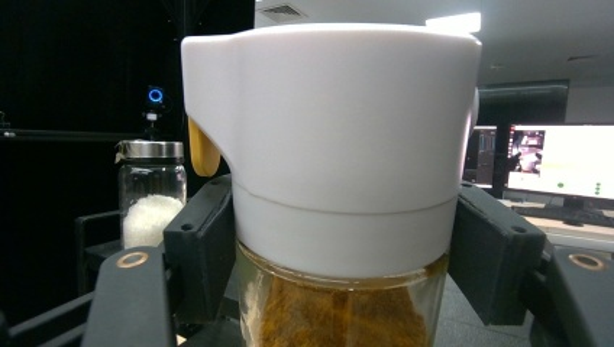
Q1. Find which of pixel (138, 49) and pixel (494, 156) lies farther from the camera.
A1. pixel (494, 156)

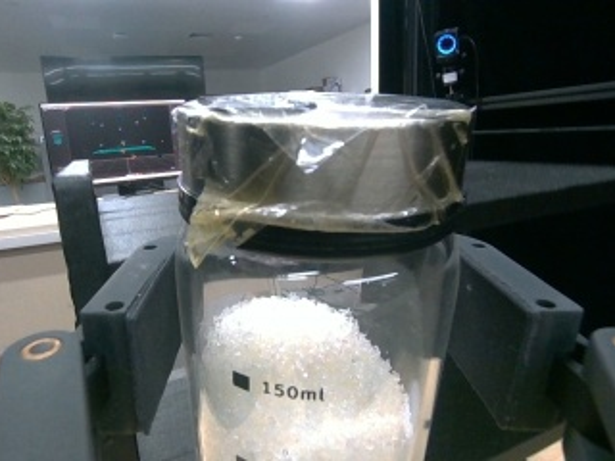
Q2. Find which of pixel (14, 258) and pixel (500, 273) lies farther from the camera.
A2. pixel (14, 258)

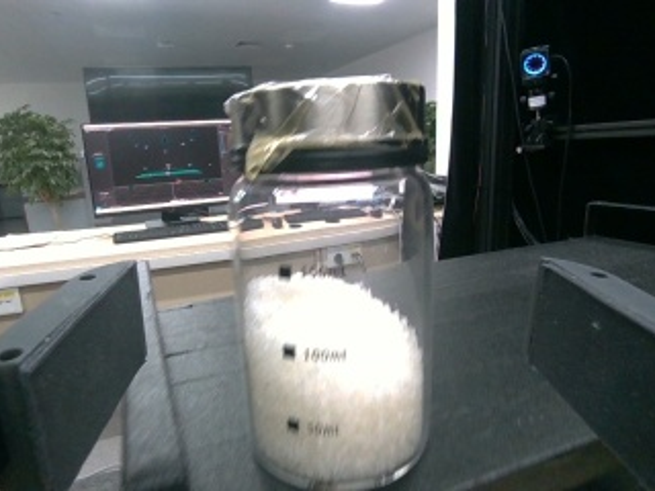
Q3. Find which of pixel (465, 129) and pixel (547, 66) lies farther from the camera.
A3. pixel (465, 129)

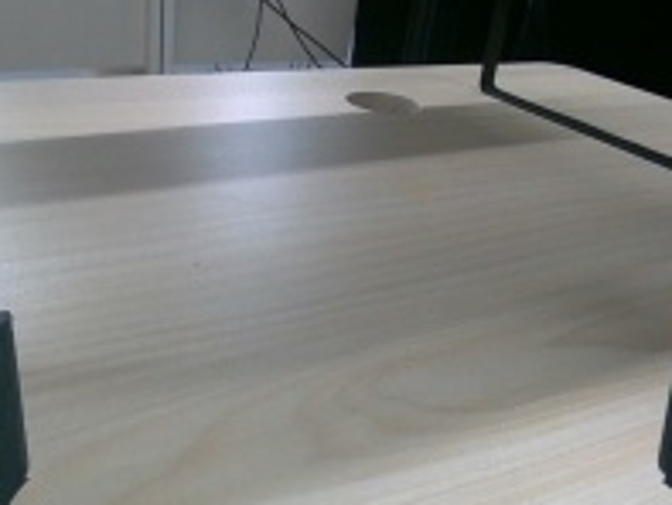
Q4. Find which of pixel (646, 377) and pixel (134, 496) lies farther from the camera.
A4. pixel (646, 377)

